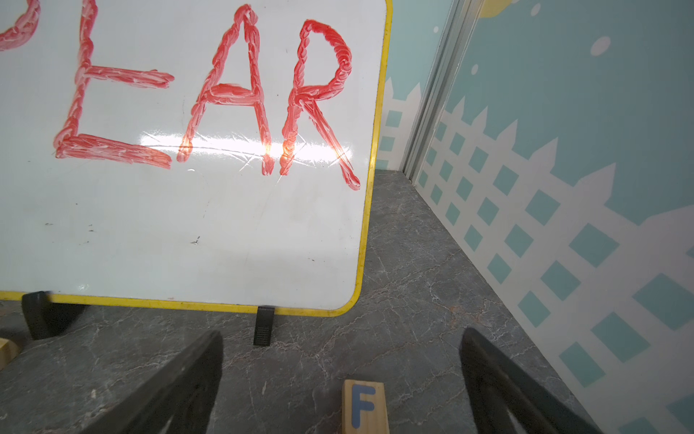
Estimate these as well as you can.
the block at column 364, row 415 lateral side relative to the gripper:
right
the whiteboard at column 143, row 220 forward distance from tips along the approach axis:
11 cm
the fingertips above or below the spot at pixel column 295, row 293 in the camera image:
below
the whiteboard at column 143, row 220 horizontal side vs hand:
left
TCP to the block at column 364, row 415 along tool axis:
3 cm
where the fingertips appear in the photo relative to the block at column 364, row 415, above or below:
above
